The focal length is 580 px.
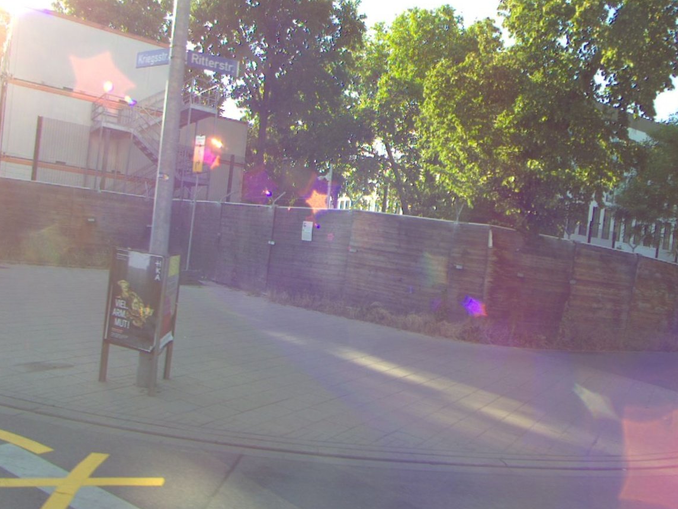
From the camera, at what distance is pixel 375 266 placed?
1235 cm

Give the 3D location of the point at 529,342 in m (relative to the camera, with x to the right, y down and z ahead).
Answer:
(3.80, 1.69, 11.43)

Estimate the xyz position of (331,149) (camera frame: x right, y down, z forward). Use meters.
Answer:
(-0.45, -7.13, 41.38)

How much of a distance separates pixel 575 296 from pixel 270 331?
6.72 metres

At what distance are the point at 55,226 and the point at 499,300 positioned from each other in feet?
41.4

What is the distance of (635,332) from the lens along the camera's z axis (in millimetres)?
13674

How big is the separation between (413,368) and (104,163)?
1563 cm

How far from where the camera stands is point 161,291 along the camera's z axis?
17.6ft

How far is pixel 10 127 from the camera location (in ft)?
74.3

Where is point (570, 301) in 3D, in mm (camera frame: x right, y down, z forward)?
(4911, 973, 12121)

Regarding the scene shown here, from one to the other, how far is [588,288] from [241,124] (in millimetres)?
31555

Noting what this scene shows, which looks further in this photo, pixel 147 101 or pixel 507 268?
pixel 147 101

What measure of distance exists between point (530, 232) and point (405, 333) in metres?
3.23

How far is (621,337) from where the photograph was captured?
42.8 feet

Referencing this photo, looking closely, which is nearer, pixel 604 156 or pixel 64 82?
pixel 604 156

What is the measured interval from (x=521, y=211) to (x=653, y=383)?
3698 millimetres

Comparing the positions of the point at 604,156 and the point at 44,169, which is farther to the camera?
the point at 44,169

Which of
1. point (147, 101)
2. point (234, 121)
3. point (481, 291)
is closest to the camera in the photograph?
point (481, 291)

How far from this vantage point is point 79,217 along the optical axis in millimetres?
17244

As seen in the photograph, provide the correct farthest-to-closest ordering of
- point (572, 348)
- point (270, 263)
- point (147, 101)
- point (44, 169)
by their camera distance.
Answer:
point (147, 101) → point (44, 169) → point (270, 263) → point (572, 348)

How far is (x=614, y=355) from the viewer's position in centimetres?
1176

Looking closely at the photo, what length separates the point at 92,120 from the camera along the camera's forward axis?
941 inches

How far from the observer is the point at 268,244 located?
1421cm
